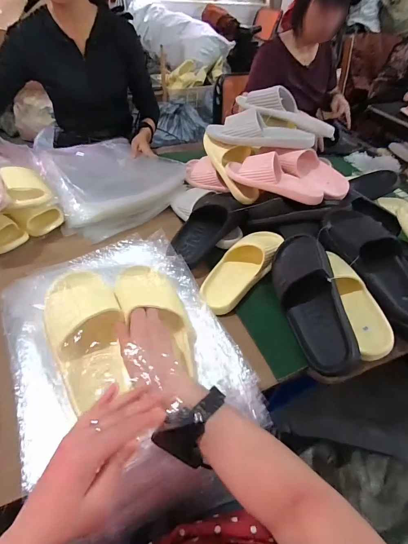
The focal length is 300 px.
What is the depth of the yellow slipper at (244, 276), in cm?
65.2
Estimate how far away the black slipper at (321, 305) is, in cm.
56.5
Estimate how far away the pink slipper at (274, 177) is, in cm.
74.0
